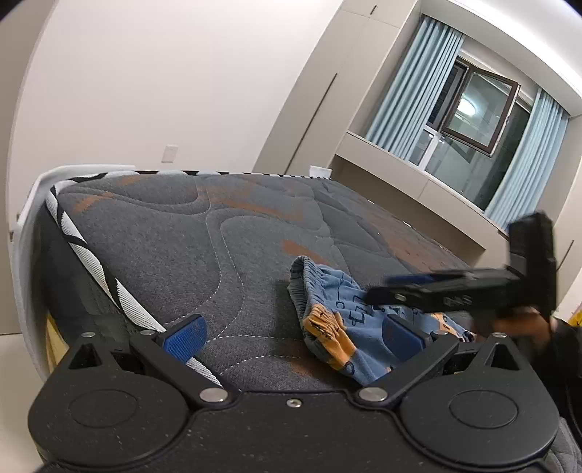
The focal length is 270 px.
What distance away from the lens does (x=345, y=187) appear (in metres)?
1.38

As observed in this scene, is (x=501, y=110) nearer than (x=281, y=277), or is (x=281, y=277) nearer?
(x=281, y=277)

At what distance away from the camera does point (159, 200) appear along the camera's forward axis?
0.976 feet

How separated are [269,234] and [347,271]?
121mm

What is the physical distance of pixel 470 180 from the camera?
2.31 m

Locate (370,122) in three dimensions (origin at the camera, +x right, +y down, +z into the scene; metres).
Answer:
(0.660, -1.120, 2.142)

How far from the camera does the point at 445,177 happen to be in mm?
2322

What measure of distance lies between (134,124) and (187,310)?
120.4 cm

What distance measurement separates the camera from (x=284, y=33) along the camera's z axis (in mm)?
1362

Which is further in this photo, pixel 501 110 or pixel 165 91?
pixel 501 110

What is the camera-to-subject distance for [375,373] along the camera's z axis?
0.18 metres

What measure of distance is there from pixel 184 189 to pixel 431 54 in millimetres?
2616

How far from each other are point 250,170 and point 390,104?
4.405ft

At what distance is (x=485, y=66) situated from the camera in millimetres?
1650

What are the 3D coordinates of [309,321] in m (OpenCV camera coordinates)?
(0.010, 0.051, 0.191)

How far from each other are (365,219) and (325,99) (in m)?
1.40

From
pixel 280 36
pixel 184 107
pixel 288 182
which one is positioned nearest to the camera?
pixel 288 182

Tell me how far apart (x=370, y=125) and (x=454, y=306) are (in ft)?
7.58

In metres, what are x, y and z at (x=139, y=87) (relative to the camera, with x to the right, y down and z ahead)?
(-0.676, -0.709, 0.884)

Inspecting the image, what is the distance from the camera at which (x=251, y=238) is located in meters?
0.32

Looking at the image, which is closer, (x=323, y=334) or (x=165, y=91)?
(x=323, y=334)

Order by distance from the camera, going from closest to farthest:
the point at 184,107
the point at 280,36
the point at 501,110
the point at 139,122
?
the point at 139,122
the point at 184,107
the point at 280,36
the point at 501,110

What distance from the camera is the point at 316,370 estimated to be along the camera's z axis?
0.18 m
